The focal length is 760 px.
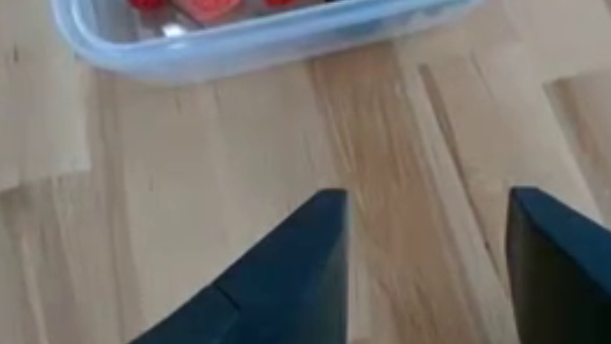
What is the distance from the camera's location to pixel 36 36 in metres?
0.308

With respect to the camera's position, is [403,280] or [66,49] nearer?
[403,280]

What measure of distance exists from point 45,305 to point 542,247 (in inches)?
8.59

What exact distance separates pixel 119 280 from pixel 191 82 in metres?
0.080

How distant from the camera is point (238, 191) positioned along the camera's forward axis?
28.4 cm

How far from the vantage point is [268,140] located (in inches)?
11.49

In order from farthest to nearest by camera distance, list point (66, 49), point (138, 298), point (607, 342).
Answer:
point (66, 49) → point (138, 298) → point (607, 342)

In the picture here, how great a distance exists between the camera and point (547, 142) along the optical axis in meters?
0.293

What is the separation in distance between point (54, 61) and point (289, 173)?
0.105 m

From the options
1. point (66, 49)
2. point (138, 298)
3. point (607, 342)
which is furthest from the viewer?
point (66, 49)

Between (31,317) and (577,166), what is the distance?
8.10 inches

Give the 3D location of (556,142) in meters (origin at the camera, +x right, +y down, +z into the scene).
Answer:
(0.100, -0.011, 0.293)

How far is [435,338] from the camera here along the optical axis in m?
0.265

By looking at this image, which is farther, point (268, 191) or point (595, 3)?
point (595, 3)

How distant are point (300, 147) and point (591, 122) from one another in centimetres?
11.7

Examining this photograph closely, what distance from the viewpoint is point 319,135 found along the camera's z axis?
0.959ft

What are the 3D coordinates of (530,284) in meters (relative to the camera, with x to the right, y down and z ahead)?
(0.028, 0.014, 0.093)

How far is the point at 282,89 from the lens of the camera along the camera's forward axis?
300 mm

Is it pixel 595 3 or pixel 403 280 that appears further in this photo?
pixel 595 3

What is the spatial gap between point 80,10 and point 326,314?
0.676 ft

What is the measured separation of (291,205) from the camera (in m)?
0.282

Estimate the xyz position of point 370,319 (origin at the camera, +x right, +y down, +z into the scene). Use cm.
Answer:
(2.3, 5.1, 26.7)

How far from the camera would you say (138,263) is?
0.900ft
